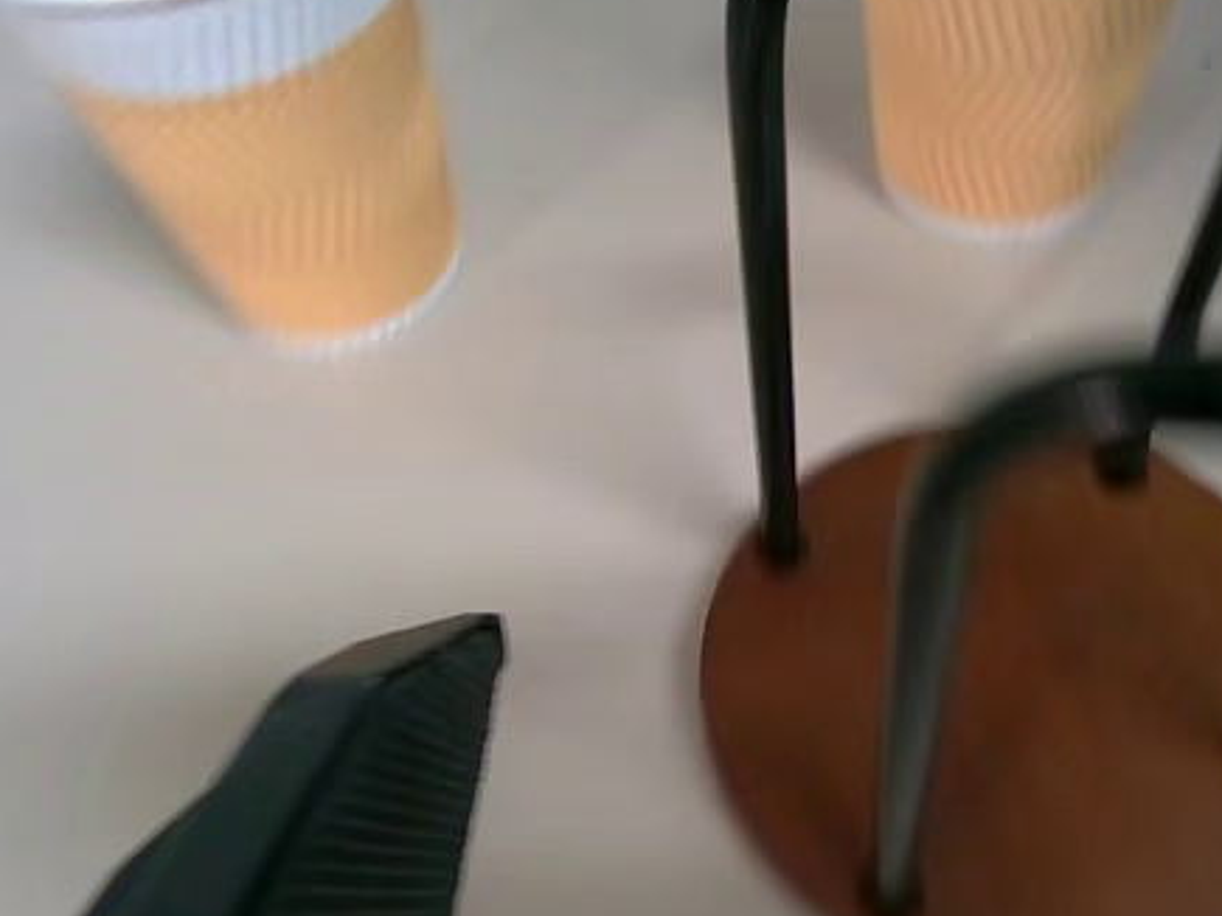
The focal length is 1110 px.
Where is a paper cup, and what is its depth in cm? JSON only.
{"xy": [1021, 4], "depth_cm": 20.2}
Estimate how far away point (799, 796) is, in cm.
17.3
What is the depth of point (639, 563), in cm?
20.7
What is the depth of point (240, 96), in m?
0.19
